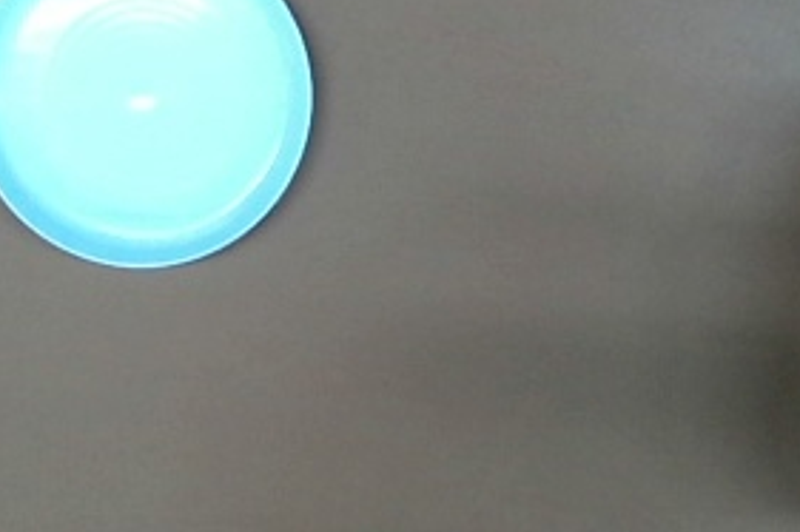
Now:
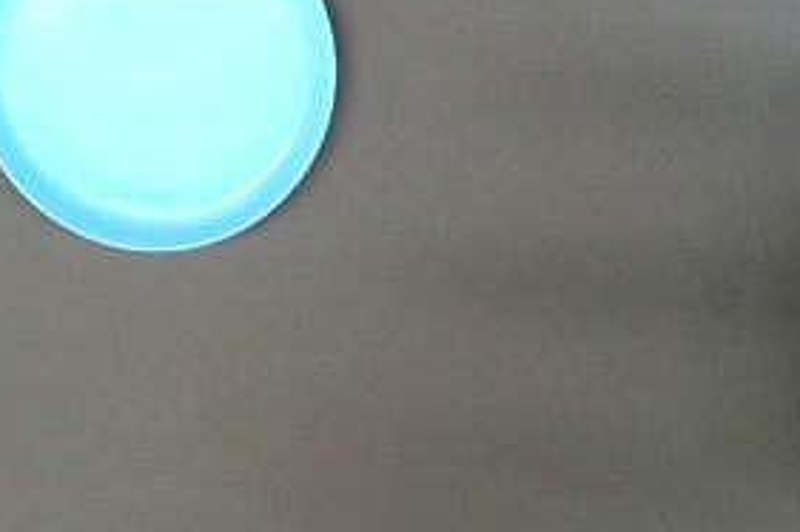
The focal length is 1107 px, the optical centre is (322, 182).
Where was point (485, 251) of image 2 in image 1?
[447, 275]
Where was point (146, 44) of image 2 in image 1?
[135, 72]
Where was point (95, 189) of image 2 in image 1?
[81, 208]
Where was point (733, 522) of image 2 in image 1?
out of view
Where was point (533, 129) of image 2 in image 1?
[493, 161]
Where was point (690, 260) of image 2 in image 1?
[636, 286]
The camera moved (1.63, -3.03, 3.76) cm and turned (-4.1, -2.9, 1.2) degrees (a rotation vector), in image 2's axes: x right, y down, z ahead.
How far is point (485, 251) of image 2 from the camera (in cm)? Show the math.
Match in image 1: (447, 275)
Lens distortion: small
Without the rotation = (447, 275) rotated by (4.1, 2.9, -1.2) degrees = (505, 193)
Shift in y = 193 − 251 = -58 px
Pixels from centre = 193 − 182 = 11 px
Depth = (focal length × move down − pixels from centre × move ahead) ÷ shift = (1107 × (-3.03) − 11 × 3.76) ÷ (-58) = (-3354.21 − 41.36) ÷ (-58) = -3395.57 ÷ (-58) = 58.5 cm
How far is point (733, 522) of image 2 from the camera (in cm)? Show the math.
Match in image 1: out of view, so can't triangulate
Estimated depth ≈ 60.4 cm
